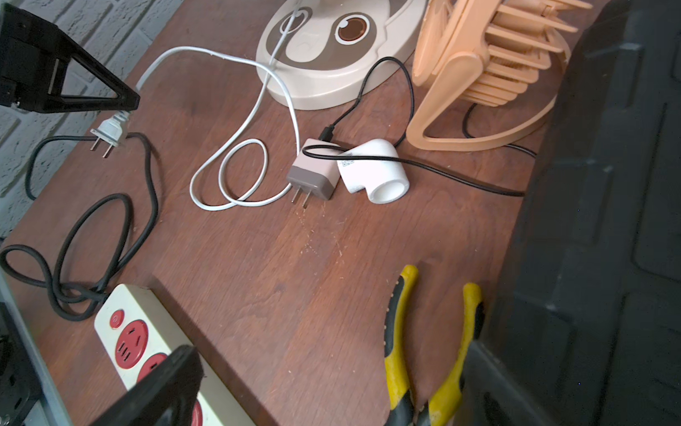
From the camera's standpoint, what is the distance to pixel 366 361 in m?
0.198

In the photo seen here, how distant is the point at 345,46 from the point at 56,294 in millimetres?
441

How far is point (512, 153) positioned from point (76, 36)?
0.735 metres

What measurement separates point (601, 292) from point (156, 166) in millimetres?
448

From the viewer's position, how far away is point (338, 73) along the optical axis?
27.8cm

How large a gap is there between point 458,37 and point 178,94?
420 mm

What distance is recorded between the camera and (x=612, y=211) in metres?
0.119

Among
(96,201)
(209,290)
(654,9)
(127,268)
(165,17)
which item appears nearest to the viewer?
(654,9)

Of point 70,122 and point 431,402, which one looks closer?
point 431,402

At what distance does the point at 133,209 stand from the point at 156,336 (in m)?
0.195

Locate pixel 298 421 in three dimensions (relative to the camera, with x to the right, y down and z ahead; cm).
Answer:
(-3.0, 13.6, 20.2)

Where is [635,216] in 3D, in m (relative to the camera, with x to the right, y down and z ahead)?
(0.118, 0.001, 0.115)

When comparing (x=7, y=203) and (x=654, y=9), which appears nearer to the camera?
(x=654, y=9)

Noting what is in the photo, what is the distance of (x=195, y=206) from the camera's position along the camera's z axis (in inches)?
12.59

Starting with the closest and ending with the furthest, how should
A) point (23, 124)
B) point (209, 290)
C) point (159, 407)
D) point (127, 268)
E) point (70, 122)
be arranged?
point (159, 407) → point (209, 290) → point (127, 268) → point (23, 124) → point (70, 122)

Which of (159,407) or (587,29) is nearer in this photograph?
(159,407)

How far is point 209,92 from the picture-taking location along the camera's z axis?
15.31 inches

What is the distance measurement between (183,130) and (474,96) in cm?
36.5

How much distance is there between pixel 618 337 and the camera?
10.5cm

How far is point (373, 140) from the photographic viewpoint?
0.227 meters

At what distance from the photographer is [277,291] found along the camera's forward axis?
24.4 centimetres

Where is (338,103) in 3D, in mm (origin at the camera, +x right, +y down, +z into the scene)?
(-3, -107, 290)

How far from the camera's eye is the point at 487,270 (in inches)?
7.41
